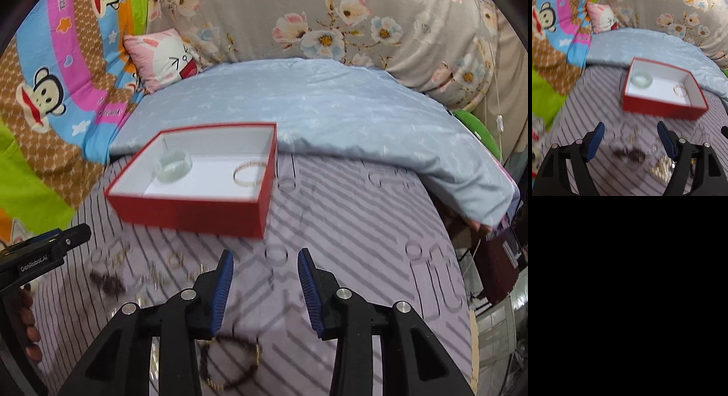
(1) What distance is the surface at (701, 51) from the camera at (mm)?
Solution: It's roughly 766 millimetres from the lens.
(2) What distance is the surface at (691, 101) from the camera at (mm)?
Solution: It's roughly 270 millimetres from the lens.
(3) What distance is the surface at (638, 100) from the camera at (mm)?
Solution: It's roughly 190 millimetres from the lens.
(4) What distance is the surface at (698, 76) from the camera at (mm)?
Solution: It's roughly 351 millimetres from the lens.
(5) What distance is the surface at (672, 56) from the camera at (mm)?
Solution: It's roughly 444 millimetres from the lens.
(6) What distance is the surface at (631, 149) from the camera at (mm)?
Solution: It's roughly 172 millimetres from the lens.
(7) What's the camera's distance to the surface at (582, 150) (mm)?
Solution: 62 millimetres from the camera.
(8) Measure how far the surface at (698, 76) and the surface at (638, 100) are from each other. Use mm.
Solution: Around 368 millimetres.
